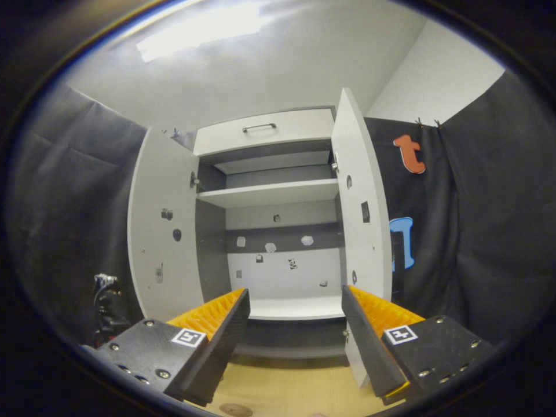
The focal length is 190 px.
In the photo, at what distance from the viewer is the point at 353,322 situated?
0.103 metres

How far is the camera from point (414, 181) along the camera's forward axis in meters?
0.839

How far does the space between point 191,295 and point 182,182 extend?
38.8 centimetres

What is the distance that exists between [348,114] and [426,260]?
100.1cm

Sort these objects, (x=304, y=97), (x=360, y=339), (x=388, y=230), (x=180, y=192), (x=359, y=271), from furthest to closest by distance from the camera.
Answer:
(x=304, y=97)
(x=180, y=192)
(x=359, y=271)
(x=388, y=230)
(x=360, y=339)

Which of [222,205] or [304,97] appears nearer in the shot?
[222,205]

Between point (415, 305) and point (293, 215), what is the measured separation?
0.982 meters

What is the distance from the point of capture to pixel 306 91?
1.873 metres

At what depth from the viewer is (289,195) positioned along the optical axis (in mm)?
675

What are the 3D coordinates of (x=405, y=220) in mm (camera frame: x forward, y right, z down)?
(828, 685, 73)

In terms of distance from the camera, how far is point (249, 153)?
64.0 cm

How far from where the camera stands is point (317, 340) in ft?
1.854

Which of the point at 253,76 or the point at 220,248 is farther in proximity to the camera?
the point at 253,76

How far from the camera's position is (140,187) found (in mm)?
334

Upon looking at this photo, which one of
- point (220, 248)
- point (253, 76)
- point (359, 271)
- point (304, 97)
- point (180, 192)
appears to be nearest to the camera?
point (359, 271)

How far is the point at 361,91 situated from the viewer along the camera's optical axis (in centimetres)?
179.8

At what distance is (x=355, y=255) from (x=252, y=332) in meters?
0.597

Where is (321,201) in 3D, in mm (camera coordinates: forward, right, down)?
(836, 198, -38)

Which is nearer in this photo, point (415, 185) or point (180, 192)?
point (180, 192)

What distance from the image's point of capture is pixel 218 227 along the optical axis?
2.516 feet

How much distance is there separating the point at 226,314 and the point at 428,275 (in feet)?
3.862

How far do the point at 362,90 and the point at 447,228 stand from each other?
214.9cm

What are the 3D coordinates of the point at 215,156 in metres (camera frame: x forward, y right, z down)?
(0.623, -0.228, -0.214)
